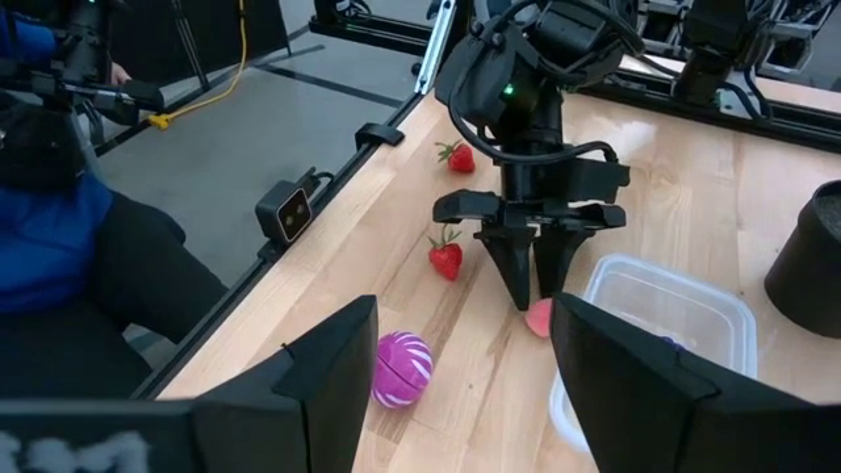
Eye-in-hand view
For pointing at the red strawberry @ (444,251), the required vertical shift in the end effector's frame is down.
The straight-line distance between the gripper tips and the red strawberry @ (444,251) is 28.6 cm.
